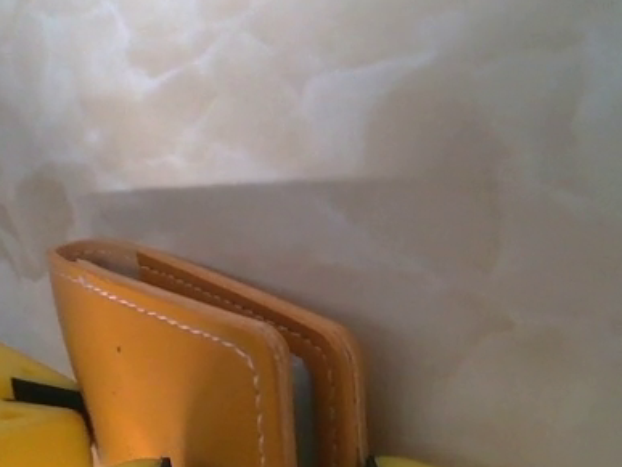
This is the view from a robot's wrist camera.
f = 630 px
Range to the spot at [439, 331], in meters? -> Roughly 0.088 meters.
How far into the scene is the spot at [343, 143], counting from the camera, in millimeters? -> 90 millimeters, roughly.
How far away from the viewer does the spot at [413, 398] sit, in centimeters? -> 9.3 centimeters or so.
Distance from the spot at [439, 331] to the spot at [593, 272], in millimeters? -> My estimate is 22 millimeters.
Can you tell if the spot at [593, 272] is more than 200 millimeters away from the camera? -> No.
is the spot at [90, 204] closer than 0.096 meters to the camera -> No.
